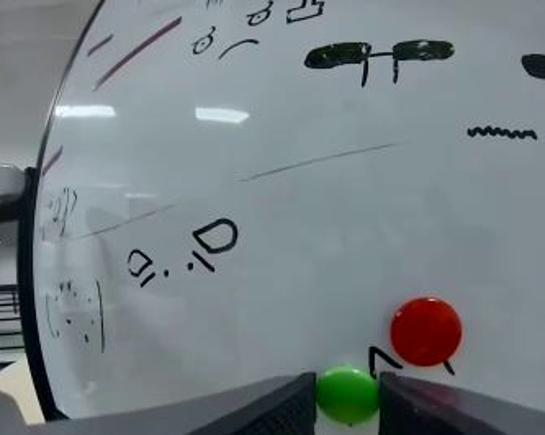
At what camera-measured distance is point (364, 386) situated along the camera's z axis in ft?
0.291

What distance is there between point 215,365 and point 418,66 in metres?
0.191

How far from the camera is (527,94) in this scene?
0.244ft

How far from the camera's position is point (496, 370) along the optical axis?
63 millimetres

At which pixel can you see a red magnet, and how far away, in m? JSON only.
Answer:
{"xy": [424, 331], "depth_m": 0.078}

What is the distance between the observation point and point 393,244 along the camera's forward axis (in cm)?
9.4

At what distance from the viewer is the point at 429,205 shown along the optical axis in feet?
0.294

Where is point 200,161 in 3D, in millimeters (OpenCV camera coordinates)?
(-43, -33, 151)

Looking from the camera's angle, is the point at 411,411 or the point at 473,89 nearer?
the point at 411,411

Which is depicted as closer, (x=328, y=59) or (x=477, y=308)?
(x=477, y=308)

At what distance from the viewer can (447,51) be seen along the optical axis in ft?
0.317

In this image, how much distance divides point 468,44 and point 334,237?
127 millimetres

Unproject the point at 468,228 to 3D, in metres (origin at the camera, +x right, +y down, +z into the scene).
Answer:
(0.079, 0.002, 0.080)

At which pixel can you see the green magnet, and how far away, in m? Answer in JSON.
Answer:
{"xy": [347, 391], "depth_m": 0.091}

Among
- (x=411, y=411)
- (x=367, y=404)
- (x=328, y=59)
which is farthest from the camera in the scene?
(x=328, y=59)

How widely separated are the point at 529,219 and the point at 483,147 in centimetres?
3.9

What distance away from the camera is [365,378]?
0.090 metres

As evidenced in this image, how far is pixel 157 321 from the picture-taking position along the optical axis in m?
0.149

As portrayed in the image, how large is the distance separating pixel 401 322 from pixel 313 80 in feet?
0.421
